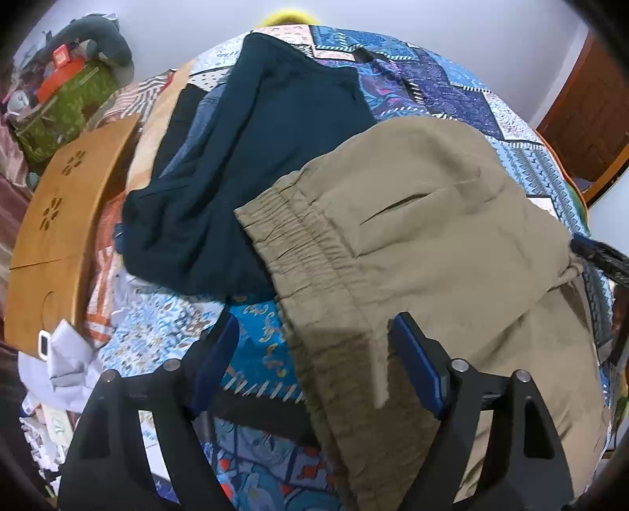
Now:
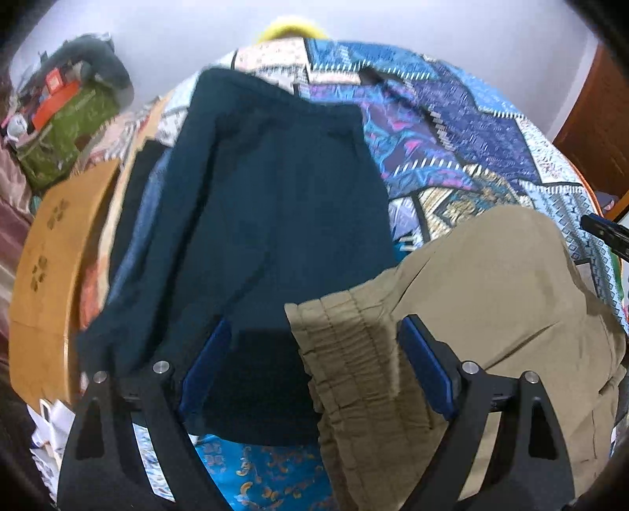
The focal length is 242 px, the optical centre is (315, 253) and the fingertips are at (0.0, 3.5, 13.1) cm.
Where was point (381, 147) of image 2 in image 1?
[371, 104]
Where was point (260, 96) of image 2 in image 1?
[290, 56]
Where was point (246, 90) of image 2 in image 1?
[280, 50]
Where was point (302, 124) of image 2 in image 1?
[318, 76]
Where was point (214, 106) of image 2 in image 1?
[260, 56]
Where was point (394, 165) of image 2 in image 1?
[381, 111]
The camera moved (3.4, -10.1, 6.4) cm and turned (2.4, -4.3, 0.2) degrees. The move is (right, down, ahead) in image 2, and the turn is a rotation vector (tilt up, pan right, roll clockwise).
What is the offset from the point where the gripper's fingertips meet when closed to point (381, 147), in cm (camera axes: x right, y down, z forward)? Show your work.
Match in image 1: (371, 104)
Lens distortion: too large to triangulate
Estimated depth ≈ 28.0 cm
Right of the camera ≈ 8.4 cm
Down from the camera ≈ -13.4 cm
Offset = (right, down, depth) − fingertips = (8.4, -13.4, 28.0) − (0.0, 3.5, 13.1) = (8.4, -16.9, 14.9) cm
Between the fingers? no
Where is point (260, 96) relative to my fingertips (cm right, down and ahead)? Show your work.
Match in image 1: (290, 56)
Lens distortion: significant, but it mostly cancels in the depth
With the camera's turn undone = (290, 56) rotated by (-2.4, 4.3, -0.2) degrees = (308, 73)
Shift in x = 308 − 260 = 48 px
Pixels from centre = 308 − 315 = -7 px
Depth = (focal length × move right − pixels from centre × move ahead) / shift = (242 × 3.4 − (-7) × 6.4) / 48 = (822.8 − (-44.8)) / 48 = 867.6 / 48 = 18.1 cm
Right of the camera ≈ -5.0 cm
Down from the camera ≈ -14.1 cm
Offset = (right, down, depth) − fingertips = (-5.0, -14.1, 18.1) − (0.0, 3.5, 13.1) = (-5.0, -17.6, 5.0) cm
Between the fingers? no
